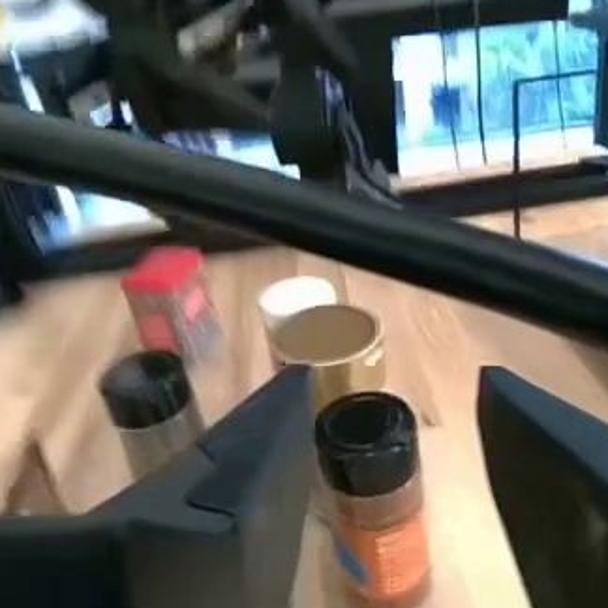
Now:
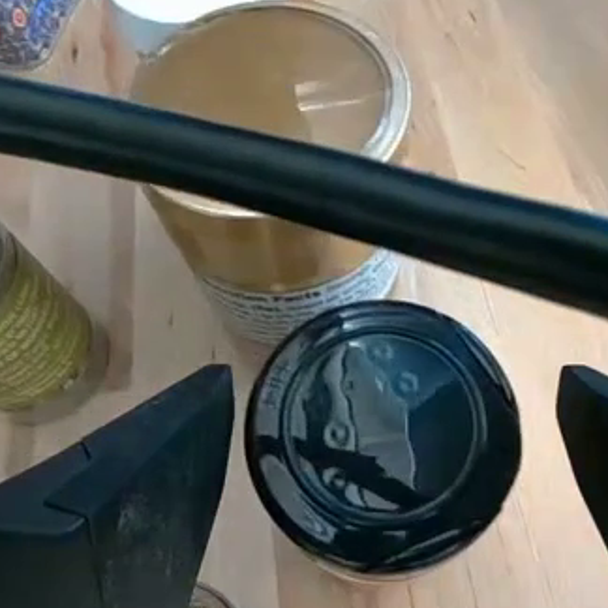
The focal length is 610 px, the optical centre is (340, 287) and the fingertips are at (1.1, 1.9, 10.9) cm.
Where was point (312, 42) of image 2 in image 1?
[343, 316]
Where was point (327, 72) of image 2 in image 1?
[348, 326]
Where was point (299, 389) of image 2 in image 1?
[334, 412]
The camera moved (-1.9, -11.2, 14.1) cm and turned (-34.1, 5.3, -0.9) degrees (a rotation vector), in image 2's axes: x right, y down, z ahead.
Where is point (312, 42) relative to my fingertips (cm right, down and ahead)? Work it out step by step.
Match in image 1: (343, 316)
Lens distortion: small
Without the rotation = (343, 316) rotated by (34.1, -5.3, 0.9) degrees = (283, -87)
Disparity in y = -87 - 42 = -129 px
Pixels from centre = -87 - 287 = -374 px
Depth = (focal length * move down - pixels from centre * move ahead) / disparity = (610 * (-11.2) - (-374) * 14.1) / (-129) = (-6832 - (-5273.4)) / (-129) = -1558.6 / (-129) = 12.1 cm
Right of the camera = (x - centre x) * depth / focal length = (312 - 340) * 12.1 / 610 = -0.6 cm
Down from the camera = (y - centre y) * depth / focal length = (42 - 287) * 12.1 / 610 = -4.9 cm
Offset = (right, down, depth) - fingertips = (-0.6, -4.9, 12.1) - (1.1, 1.9, 10.9) = (-1.7, -6.8, 1.2) cm
Between the fingers? no
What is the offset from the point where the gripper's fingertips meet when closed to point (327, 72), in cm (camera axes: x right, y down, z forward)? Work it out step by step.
Match in image 1: (348, 326)
Lens distortion: small
Without the rotation = (348, 326) rotated by (34.1, -5.3, 0.9) degrees = (289, -73)
Disparity in y = -73 - 72 = -145 px
Pixels from centre = -73 - 287 = -360 px
Depth = (focal length * move down - pixels from centre * move ahead) / disparity = (610 * (-11.2) - (-360) * 14.1) / (-145) = (-6832 - (-5076)) / (-145) = -1756 / (-145) = 12.1 cm
Right of the camera = (x - centre x) * depth / focal length = (327 - 340) * 12.1 / 610 = -0.3 cm
Down from the camera = (y - centre y) * depth / focal length = (72 - 287) * 12.1 / 610 = -4.3 cm
Offset = (right, down, depth) - fingertips = (-0.3, -4.3, 12.1) - (1.1, 1.9, 10.9) = (-1.4, -6.2, 1.2) cm
Between the fingers? no
